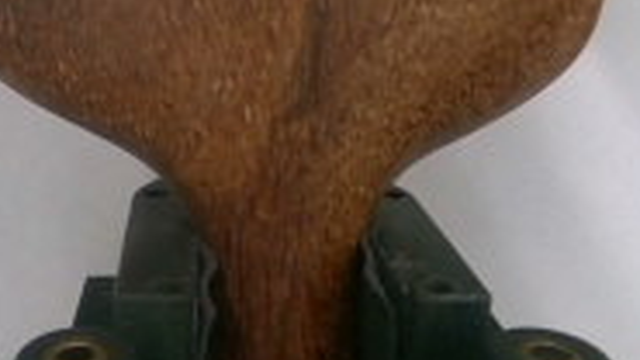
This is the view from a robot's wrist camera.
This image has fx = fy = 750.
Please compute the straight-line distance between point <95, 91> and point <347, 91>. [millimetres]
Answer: About 28 millimeters.
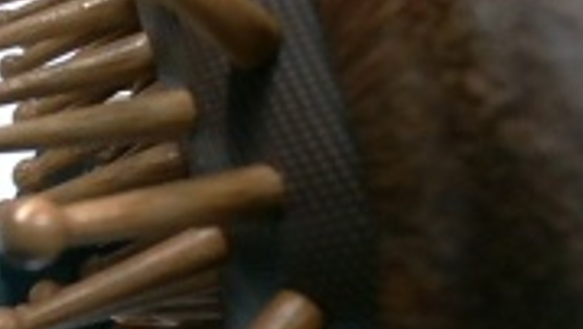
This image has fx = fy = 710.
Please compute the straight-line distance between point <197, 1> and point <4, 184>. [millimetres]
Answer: About 302 millimeters.
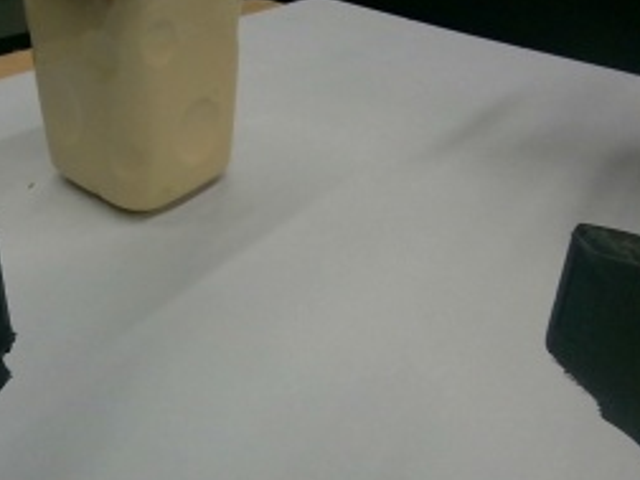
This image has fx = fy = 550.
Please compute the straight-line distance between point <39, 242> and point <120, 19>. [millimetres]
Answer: About 111 millimeters.
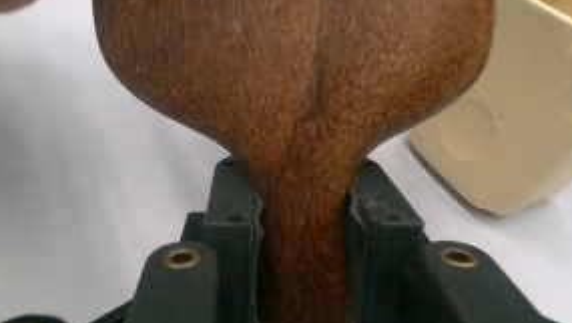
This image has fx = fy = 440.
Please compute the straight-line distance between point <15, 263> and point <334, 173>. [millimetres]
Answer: About 152 millimeters.
